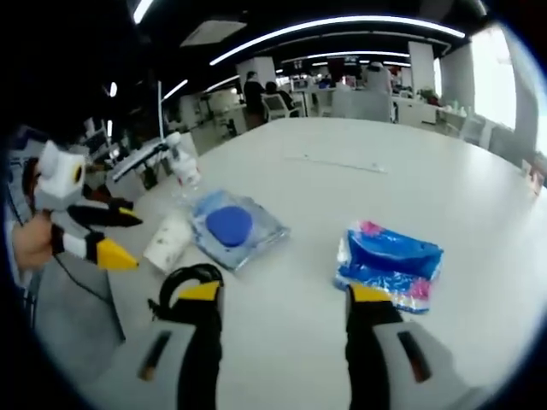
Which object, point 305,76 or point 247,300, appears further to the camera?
point 305,76

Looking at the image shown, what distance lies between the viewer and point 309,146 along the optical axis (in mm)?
568

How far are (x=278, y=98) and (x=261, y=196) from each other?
2653 millimetres

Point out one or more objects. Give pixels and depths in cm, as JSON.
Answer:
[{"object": "tissue pack", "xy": [389, 264], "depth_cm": 17.6}]

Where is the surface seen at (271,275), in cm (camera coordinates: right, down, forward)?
(-1.3, 8.8, 22.1)

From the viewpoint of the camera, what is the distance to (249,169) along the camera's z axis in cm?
50.1

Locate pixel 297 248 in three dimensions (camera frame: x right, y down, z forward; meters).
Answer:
(0.022, 0.059, 0.249)

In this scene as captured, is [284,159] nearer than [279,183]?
No

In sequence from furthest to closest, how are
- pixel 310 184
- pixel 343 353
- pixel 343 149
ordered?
pixel 343 149, pixel 310 184, pixel 343 353

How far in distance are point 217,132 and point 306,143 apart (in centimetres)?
498.5

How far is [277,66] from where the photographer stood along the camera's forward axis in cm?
478.0

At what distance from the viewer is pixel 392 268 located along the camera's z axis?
0.574ft

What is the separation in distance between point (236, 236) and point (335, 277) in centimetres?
16.3

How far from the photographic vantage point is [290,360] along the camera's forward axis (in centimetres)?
13.1

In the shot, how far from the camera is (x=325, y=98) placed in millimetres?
2177

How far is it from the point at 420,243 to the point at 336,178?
23.1 cm

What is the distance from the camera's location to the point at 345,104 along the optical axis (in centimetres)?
110.2

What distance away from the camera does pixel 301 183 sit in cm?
38.9
